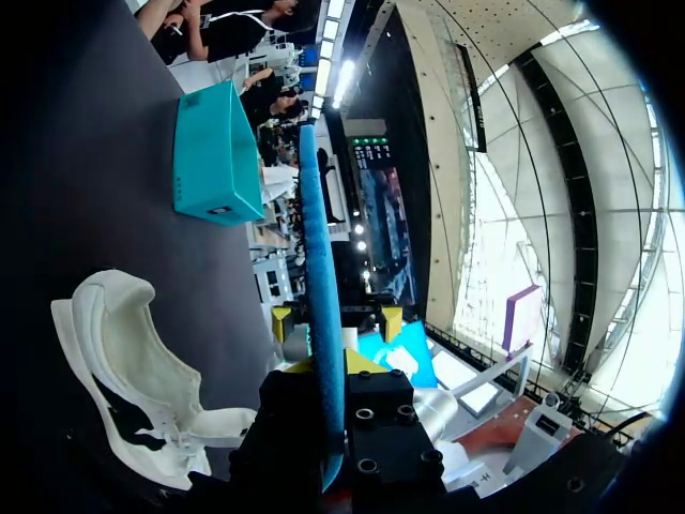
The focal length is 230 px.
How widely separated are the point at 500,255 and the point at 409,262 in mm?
2771

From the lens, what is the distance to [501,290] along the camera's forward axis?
436.8 cm

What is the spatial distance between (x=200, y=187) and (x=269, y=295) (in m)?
3.416

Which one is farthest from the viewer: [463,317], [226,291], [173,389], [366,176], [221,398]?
[366,176]

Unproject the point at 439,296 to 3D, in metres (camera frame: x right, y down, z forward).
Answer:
(2.928, 0.998, 6.188)

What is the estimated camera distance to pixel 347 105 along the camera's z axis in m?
5.608

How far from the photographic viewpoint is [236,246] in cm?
79.2

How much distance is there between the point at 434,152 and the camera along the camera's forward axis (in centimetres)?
499.9

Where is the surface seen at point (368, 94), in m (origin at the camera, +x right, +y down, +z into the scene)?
(0.837, -4.900, 5.272)

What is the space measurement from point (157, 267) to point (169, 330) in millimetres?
107

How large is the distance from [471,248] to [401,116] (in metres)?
4.246

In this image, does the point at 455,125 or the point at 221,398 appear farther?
the point at 455,125

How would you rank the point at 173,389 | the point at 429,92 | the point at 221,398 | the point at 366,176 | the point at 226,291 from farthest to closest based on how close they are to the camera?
the point at 366,176 → the point at 429,92 → the point at 226,291 → the point at 221,398 → the point at 173,389

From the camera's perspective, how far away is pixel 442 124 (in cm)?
462.1

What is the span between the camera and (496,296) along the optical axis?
177.73 inches

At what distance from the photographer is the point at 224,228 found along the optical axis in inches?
26.62

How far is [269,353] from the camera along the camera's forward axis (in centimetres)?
95.7

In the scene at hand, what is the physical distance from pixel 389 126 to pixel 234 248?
21.055 feet

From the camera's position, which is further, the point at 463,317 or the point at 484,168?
the point at 463,317

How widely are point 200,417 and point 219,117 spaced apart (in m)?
0.514

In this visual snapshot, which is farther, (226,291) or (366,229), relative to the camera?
(366,229)

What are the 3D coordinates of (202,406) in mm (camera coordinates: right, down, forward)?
(-257, 270, 302)

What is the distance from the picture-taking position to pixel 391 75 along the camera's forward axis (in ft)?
15.369
